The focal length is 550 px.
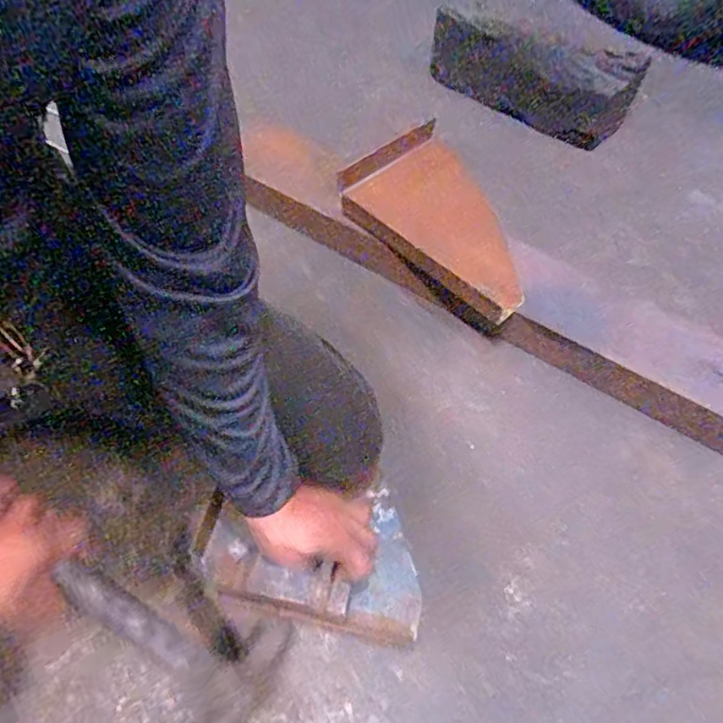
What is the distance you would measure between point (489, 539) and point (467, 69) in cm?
97.1

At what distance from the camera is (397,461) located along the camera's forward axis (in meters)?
0.675

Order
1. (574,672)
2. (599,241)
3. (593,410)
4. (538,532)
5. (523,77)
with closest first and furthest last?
(574,672) → (538,532) → (593,410) → (599,241) → (523,77)

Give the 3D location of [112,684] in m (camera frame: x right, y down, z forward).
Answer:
(-0.238, 0.309, 0.537)

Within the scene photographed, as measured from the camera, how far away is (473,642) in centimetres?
56.9

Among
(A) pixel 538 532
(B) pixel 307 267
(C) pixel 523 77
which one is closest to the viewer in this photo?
(A) pixel 538 532

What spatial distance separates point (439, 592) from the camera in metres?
0.595

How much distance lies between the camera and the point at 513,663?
55.8cm

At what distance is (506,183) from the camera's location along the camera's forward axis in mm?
1111

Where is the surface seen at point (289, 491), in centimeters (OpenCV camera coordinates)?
(-6.8, 12.3, 52.5)

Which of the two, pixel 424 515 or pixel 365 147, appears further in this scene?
pixel 365 147

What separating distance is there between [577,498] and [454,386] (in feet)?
0.676

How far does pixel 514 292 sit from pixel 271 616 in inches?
19.56

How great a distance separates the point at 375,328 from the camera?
0.797 meters

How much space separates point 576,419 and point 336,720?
45.0cm

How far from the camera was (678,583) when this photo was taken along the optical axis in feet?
1.956

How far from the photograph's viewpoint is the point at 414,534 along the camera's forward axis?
0.626 m

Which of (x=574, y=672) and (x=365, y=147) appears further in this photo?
(x=365, y=147)

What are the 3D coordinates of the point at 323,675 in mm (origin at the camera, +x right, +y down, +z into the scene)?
(-37, 307, 544)

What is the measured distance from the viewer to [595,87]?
103.3cm

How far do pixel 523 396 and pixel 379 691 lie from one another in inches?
15.60

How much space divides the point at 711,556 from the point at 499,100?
3.093ft

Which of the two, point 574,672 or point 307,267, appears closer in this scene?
point 574,672
